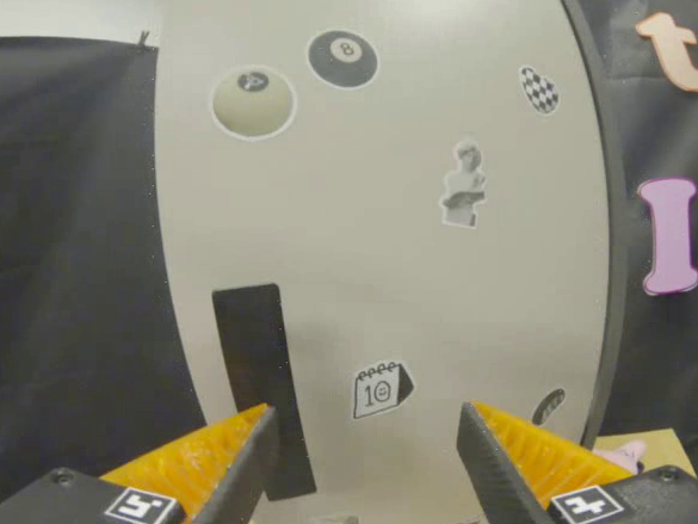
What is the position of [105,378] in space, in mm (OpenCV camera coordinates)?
(-711, 384, 932)

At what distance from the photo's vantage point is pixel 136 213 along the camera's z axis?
1.063 m

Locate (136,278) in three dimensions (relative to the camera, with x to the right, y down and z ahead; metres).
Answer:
(-0.636, 0.054, 1.050)

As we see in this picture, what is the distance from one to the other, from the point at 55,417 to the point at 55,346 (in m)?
0.245

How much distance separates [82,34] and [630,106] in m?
1.652

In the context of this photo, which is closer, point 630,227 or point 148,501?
point 148,501

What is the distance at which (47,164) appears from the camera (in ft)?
2.731

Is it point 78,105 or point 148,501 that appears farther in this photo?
point 78,105

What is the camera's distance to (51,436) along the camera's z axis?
778mm

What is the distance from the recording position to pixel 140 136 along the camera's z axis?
107.5cm

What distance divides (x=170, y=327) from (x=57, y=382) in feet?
1.377

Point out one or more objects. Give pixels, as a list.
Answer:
- tall pale shoe cabinet door (381, 220)

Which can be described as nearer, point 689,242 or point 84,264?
point 689,242

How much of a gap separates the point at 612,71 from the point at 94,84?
4.889ft

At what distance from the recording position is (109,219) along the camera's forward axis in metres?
0.990

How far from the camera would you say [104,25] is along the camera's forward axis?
916 mm

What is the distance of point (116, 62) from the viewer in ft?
3.206

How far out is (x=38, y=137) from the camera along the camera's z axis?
2.631ft
